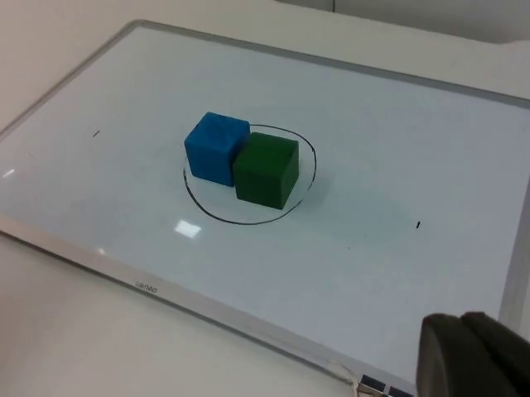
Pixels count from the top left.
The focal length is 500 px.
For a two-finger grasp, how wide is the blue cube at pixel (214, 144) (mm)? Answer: 54 mm
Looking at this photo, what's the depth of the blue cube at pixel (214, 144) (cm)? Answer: 49.1 cm
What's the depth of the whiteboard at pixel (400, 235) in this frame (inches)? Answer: 18.5 in
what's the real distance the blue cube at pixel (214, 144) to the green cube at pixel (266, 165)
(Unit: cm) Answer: 6.0 cm
